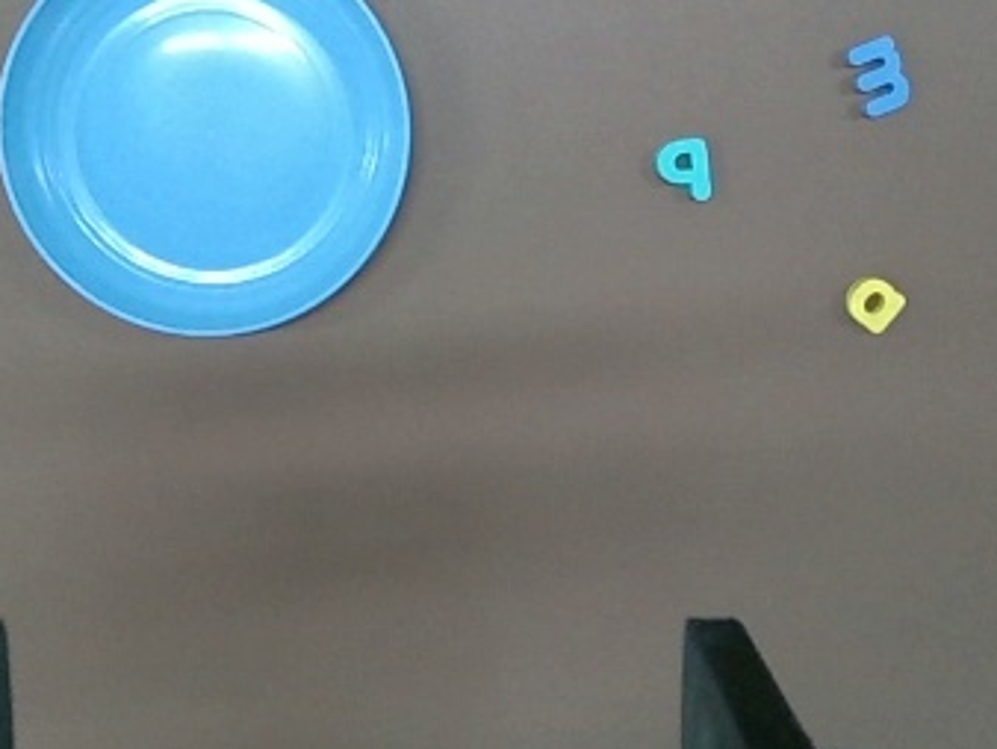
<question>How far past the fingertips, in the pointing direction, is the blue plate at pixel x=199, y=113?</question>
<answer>Approximately 0.403 m.</answer>
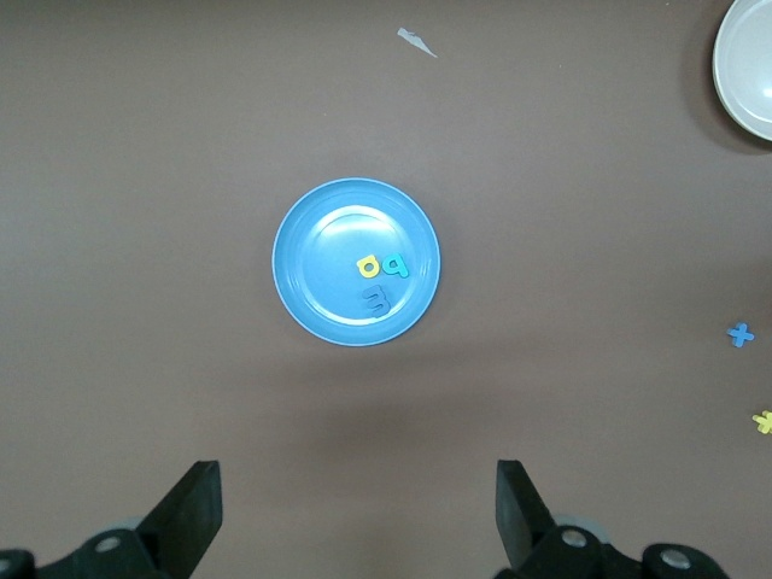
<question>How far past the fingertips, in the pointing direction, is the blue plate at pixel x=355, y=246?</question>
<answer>Approximately 0.408 m.</answer>
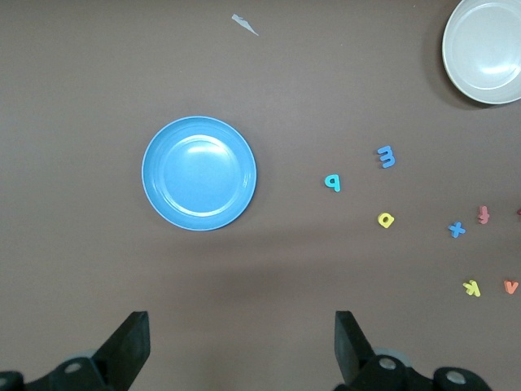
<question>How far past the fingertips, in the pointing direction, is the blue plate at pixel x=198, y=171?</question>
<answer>Approximately 0.402 m.</answer>
